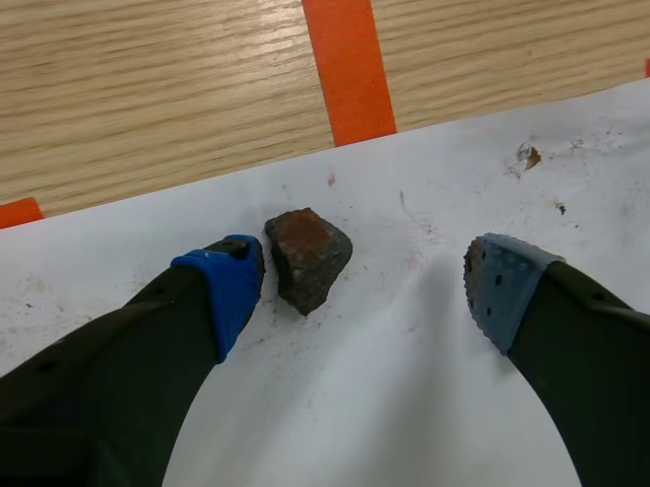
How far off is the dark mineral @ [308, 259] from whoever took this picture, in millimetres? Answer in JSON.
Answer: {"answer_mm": 106}
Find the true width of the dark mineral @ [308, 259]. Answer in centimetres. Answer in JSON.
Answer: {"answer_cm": 2.4}
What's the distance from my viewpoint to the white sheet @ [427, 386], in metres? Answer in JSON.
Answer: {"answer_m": 0.136}
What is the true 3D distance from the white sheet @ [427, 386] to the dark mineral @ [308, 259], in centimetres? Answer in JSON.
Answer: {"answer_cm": 6.6}
